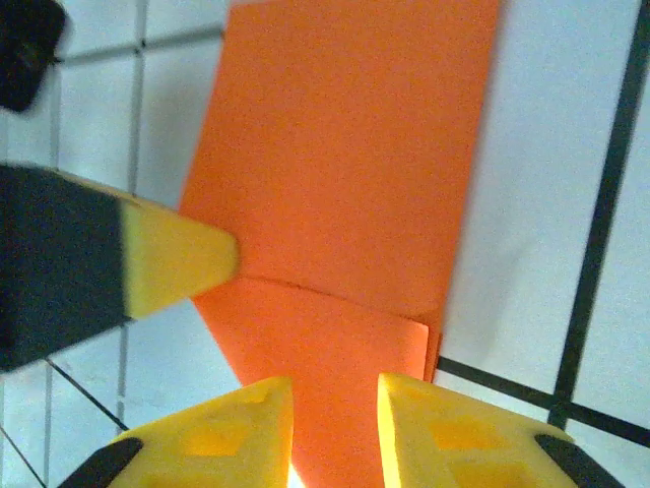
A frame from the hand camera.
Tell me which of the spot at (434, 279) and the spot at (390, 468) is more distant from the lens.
The spot at (434, 279).
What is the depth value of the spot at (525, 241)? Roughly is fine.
10 cm.
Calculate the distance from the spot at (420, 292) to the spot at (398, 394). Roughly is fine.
4 cm.
